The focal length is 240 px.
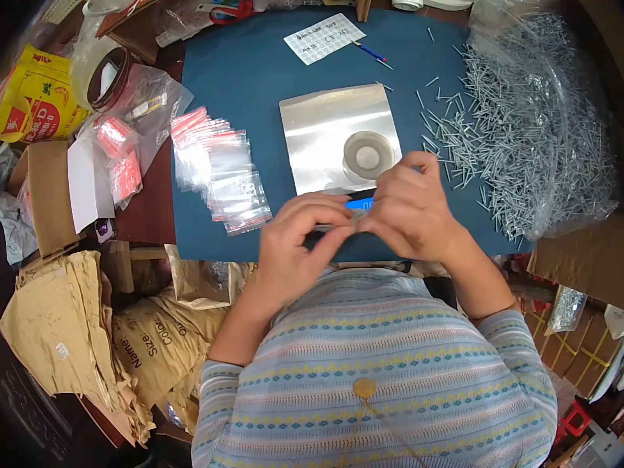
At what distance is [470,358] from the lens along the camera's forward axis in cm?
16.1

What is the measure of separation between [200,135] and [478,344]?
0.48 metres

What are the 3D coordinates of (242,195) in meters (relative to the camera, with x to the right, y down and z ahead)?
(-0.112, -0.061, 0.369)

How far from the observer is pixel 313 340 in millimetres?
204

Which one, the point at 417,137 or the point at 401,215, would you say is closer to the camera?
the point at 401,215

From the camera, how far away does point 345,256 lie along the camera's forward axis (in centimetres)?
38.9

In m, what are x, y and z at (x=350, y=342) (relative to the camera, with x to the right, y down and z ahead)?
(0.034, 0.099, 0.200)

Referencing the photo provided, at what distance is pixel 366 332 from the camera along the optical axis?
205mm

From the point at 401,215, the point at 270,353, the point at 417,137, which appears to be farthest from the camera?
the point at 417,137

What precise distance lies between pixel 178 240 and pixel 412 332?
0.40 meters

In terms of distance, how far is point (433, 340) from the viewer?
18.2cm

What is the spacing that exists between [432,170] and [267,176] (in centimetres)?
24.4

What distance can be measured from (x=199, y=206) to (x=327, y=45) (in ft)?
1.17

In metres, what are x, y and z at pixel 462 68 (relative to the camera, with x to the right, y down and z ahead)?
(0.275, -0.314, 0.302)

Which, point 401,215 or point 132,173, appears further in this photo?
point 132,173

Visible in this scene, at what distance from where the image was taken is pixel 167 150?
0.37m

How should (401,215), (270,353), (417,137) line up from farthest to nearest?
(417,137)
(270,353)
(401,215)

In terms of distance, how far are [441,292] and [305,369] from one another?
324mm

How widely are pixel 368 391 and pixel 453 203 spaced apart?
1.078ft

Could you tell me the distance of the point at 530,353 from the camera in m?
0.16

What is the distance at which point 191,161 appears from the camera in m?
0.36

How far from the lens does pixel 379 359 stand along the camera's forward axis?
0.18 meters
